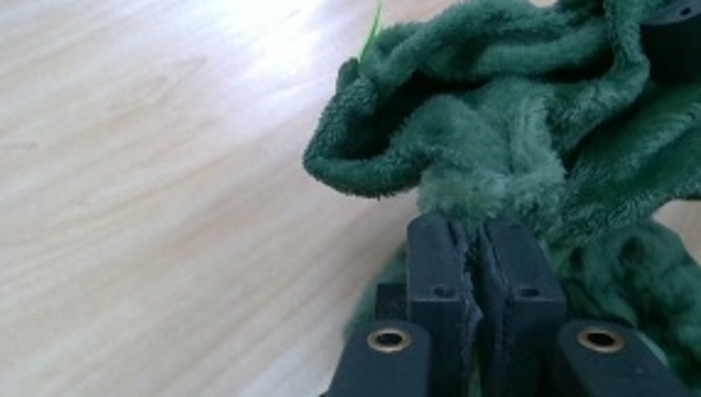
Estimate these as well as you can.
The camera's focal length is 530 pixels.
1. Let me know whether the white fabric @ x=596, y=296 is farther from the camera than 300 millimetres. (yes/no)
not in frame
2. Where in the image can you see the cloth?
x=528, y=126
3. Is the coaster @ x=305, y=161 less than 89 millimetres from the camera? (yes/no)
coaster not found
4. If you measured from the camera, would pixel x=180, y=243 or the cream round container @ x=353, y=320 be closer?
not in view
